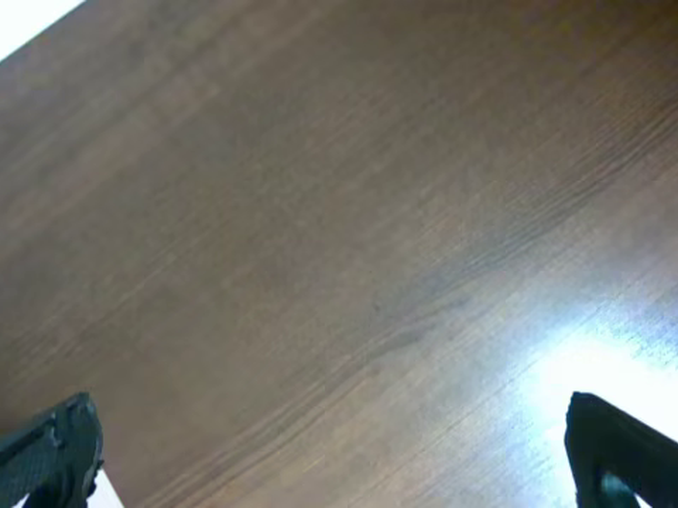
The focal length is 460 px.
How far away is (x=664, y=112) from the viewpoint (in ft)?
1.352

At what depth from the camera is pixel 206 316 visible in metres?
0.382

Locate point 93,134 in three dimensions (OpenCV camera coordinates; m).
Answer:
(-0.217, -0.106, 0.394)

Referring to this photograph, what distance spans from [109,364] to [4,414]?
0.314 ft

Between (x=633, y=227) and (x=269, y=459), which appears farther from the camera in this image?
(x=633, y=227)

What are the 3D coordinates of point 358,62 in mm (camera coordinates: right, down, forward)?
(17, -171, 408)

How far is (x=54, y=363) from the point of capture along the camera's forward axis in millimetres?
373

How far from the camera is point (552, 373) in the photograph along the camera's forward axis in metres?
0.386

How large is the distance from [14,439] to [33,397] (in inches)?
14.72

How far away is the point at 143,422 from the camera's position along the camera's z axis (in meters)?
0.371

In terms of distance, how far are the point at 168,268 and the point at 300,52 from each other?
0.223 m

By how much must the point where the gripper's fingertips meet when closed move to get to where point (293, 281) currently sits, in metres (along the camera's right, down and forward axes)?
(-0.035, -0.011, 0.292)

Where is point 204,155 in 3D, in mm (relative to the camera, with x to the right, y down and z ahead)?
(-118, -86, 395)

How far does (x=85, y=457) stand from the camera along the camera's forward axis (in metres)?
0.087

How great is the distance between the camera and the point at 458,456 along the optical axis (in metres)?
0.377

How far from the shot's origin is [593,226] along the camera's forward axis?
1.311 ft

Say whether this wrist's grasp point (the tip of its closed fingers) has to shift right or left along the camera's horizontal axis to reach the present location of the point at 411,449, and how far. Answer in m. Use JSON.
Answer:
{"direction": "right", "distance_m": 0.063}

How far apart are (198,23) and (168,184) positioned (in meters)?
0.151

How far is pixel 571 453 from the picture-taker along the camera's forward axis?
0.095m

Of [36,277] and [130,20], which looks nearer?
[36,277]

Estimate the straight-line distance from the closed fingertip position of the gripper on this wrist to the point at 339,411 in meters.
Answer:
0.298

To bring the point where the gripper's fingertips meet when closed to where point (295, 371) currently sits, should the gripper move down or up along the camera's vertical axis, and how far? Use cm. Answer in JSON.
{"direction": "down", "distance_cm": 6.3}

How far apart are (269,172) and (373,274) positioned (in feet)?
0.412

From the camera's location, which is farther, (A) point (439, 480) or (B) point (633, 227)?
(B) point (633, 227)

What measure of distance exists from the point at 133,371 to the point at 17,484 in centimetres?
33.6
